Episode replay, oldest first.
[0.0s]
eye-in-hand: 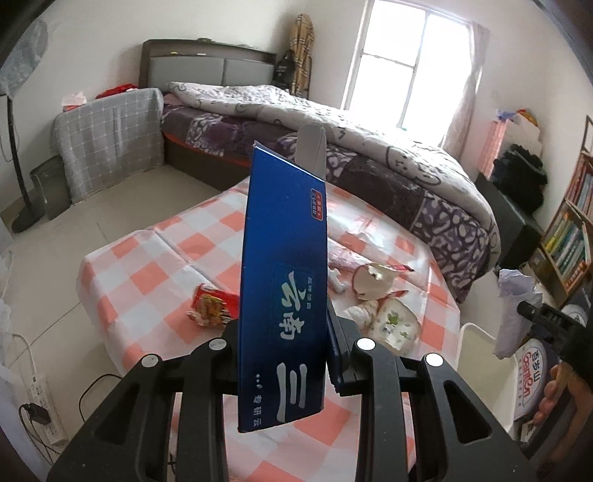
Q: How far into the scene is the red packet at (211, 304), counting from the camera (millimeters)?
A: Approximately 273 millimetres.
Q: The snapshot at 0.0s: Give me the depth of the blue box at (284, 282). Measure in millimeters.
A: I'd estimate 83 millimetres.
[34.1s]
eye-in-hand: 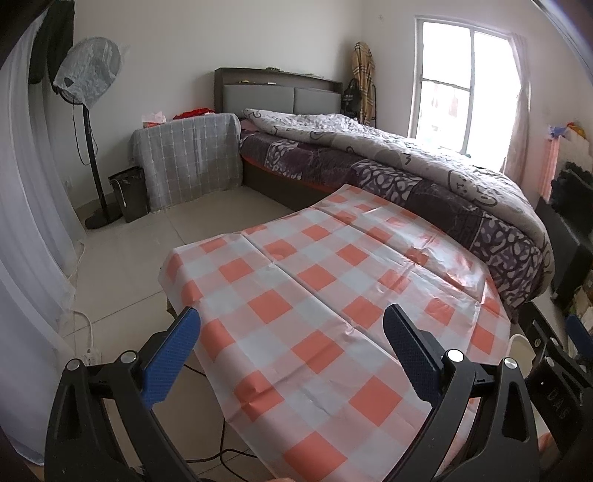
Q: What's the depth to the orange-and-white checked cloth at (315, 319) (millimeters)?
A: 350 millimetres.
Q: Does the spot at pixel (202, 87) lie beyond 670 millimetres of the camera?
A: Yes
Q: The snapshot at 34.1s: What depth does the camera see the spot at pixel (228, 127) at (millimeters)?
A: 1290 millimetres, roughly.
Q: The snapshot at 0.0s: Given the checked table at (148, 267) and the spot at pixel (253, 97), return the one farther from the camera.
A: That would be the spot at pixel (253, 97).
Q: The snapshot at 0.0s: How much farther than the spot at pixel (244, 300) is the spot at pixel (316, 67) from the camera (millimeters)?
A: by 2140 millimetres
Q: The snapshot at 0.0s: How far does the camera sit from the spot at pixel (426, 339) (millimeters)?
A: The spot at pixel (426, 339) sits about 326 millimetres away.
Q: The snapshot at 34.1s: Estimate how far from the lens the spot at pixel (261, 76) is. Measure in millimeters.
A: Its depth is about 1581 millimetres.
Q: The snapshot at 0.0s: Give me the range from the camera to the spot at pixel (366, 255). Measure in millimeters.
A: Roughly 468 millimetres from the viewpoint.
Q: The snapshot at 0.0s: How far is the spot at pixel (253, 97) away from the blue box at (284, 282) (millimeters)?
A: It's about 1787 millimetres.
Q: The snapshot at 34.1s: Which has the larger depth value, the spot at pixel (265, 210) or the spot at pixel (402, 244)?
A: The spot at pixel (265, 210), it's more distant.
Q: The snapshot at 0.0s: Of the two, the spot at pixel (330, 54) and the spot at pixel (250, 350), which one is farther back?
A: It's the spot at pixel (330, 54).
